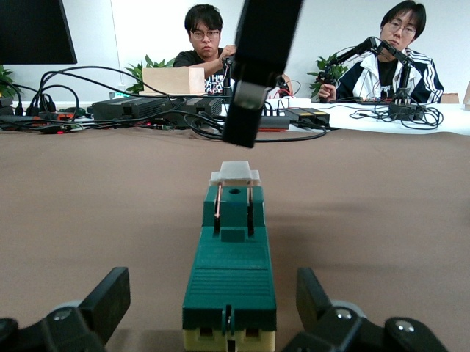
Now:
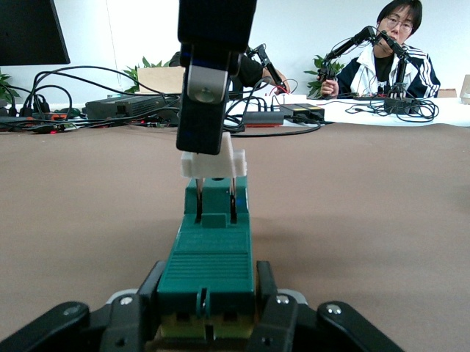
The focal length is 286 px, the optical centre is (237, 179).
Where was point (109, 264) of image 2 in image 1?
hidden
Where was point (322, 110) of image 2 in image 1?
[328, 115]
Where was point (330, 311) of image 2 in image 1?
on the gripper
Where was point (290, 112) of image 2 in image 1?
[295, 117]
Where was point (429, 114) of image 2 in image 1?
[434, 121]
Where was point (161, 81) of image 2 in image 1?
[165, 81]
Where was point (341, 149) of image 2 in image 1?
[348, 157]
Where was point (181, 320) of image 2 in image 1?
[204, 335]
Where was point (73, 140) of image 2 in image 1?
[80, 141]
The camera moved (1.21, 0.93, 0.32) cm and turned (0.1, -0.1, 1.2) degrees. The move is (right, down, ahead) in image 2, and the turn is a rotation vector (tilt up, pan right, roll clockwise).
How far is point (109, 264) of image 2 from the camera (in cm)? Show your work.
Match in image 1: hidden, so can't triangulate
Depth: about 19.1 cm
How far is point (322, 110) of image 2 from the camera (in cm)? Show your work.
Match in image 1: (328, 115)
Lens distortion: small
Corrected for the turn = (328, 115) rotated by (-0.1, 0.1, -1.2) degrees = (327, 114)
Disparity in x = 327 - 322 = 5 px, too small to triangulate
Depth: about 73.4 cm
